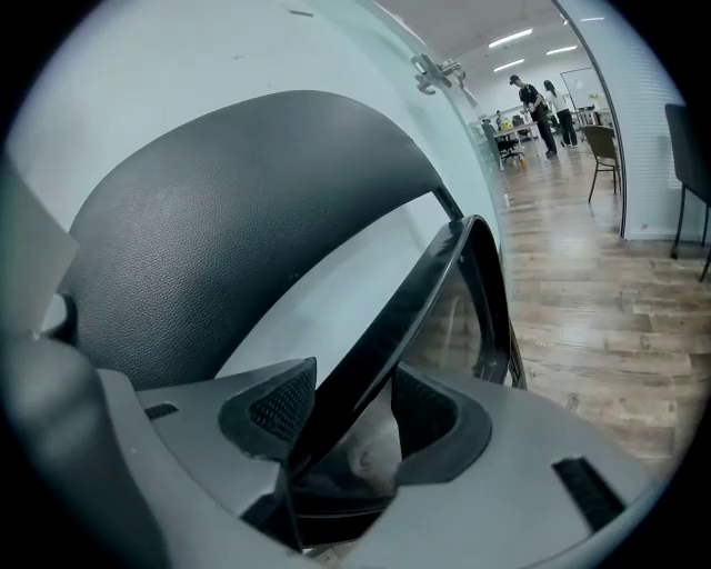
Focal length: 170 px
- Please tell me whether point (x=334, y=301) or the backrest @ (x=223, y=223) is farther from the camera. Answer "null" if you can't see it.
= point (x=334, y=301)
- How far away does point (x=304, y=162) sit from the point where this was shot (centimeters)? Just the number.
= 14.3
